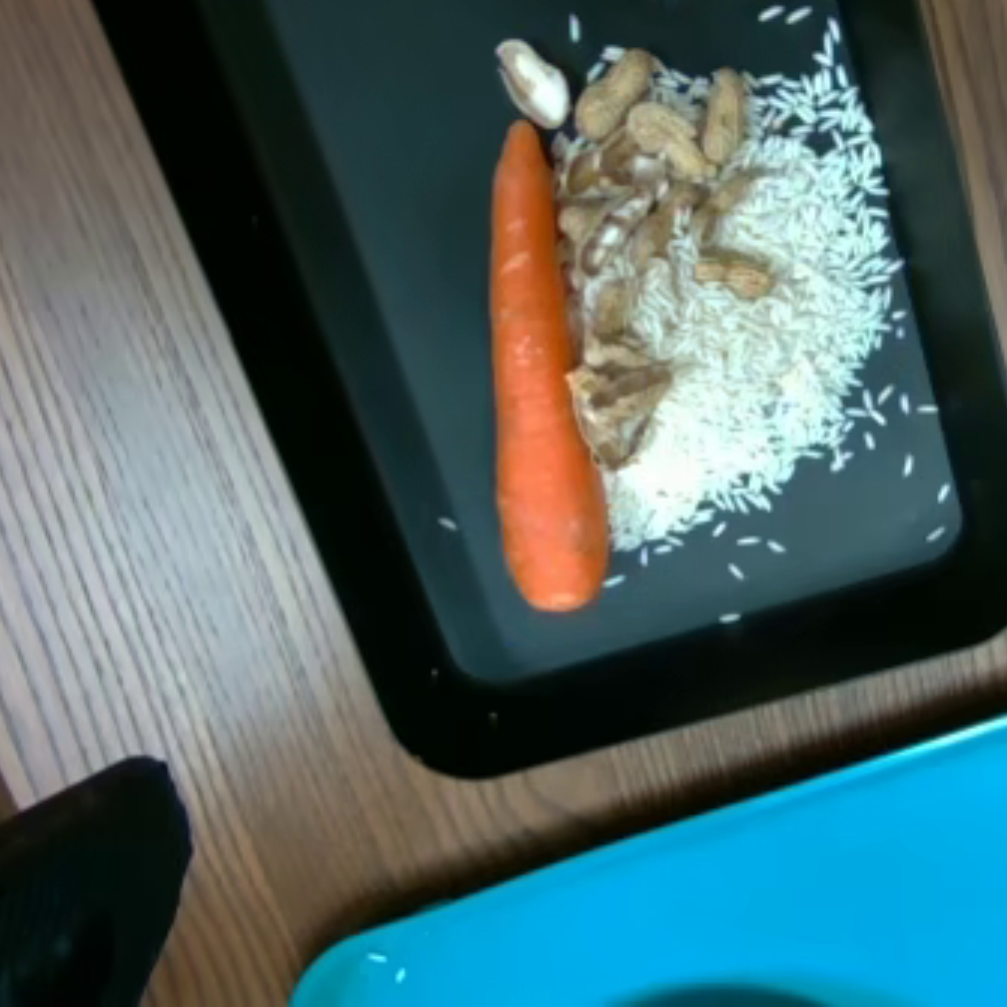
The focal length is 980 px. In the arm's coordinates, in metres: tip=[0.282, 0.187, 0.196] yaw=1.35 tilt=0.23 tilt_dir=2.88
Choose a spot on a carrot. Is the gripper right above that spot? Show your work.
Carrot: pixel (549, 496)
Spot straight below the gripper: (643, 449)
Gap right in the picture ≈ -0.026 m
Gap up in the picture ≈ -0.013 m
Picture right, in the arm's axes = (cos(yaw), sin(yaw)) = (cos(1.35), sin(1.35)) = (0.219, 0.976)
Picture up, in the arm's axes = (-sin(yaw), cos(yaw)) = (-0.976, 0.219)
Move = gap right × picture right + gap up × picture up = -0.026 × (0.219, 0.976) + (-0.013) × (-0.976, 0.219) = (0.007, -0.028) m
Goal = tip + move = (0.282, 0.187) + (0.007, -0.028) = (0.289, 0.159) m
Length of the move = √(0.007² + (-0.028)²) = 0.029 m
Lined up (within 0.02 m)? 0.029 ≥ 0.02, so no
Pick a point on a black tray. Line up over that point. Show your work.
Black tray: pixel (304, 37)
Spot straight below the gripper: (643, 449)
Gap right in the picture ≈ -0.095 m
Gap up in the picture ≈ 0.109 m
Picture right, in the arm's axes = (cos(yaw), sin(yaw)) = (cos(1.35), sin(1.35)) = (0.219, 0.976)
Picture up, in the arm's axes = (-sin(yaw), cos(yaw)) = (-0.976, 0.219)
Move = gap right × picture right + gap up × picture up = -0.095 × (0.219, 0.976) + 0.109 × (-0.976, 0.219) = (-0.127, -0.069) m
Goal = tip + move = (0.282, 0.187) + (-0.127, -0.069) = (0.155, 0.118) m
Length of the move = √((-0.127)² + (-0.069)²) = 0.145 m
Lined up before the move (within 0.02 m)? 0.145 ≥ 0.02, so no
